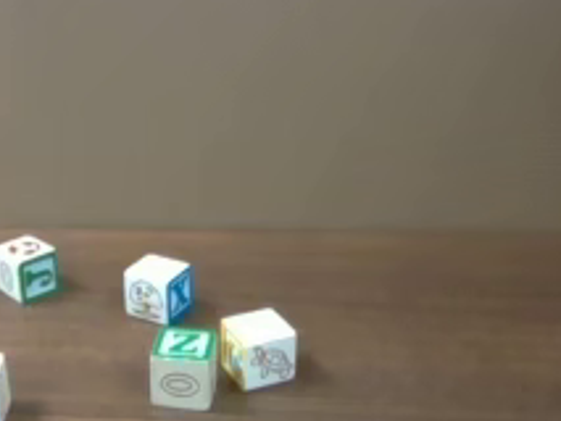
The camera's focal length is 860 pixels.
How far off is the surface at <11, 201> from whoever took this picture (inches)?
Answer:
24.7 inches
Find the real distance, not the image one, between the surface at <11, 201> and the surface at <125, 22>. I need it in inches.
Answer:
6.4 inches
The surface at <193, 338> further away than the surface at <169, 209>? Reply YES or NO.
Answer:
NO
